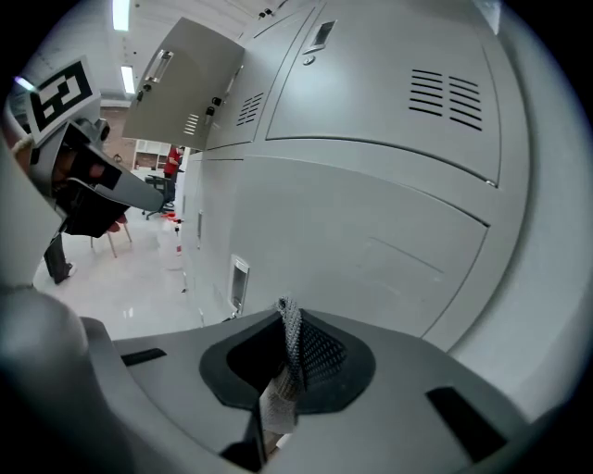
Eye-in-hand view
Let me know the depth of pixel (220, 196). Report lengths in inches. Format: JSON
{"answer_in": 10.7}
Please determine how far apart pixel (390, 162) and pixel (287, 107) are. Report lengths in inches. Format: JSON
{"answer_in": 6.2}
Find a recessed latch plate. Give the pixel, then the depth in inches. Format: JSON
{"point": [237, 278], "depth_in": 8.1}
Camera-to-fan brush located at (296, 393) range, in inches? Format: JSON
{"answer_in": null}
